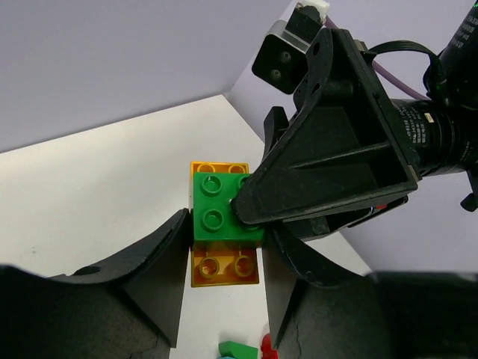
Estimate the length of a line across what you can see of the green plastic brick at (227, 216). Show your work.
Actual size ~ 3.2 cm
Edge pixels: (227, 173), (227, 244)
Size in pixels = 244 - 173 = 71 px
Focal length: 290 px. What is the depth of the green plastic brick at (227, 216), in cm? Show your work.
Distance = focal length * actual size / size in pixels = 290 * 3.2 / 71 = 13.1 cm
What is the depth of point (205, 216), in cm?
12.0
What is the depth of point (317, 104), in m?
0.143
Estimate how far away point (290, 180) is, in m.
0.127
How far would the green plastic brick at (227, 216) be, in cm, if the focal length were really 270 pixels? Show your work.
Distance = focal length * actual size / size in pixels = 270 * 3.2 / 71 = 12.2 cm
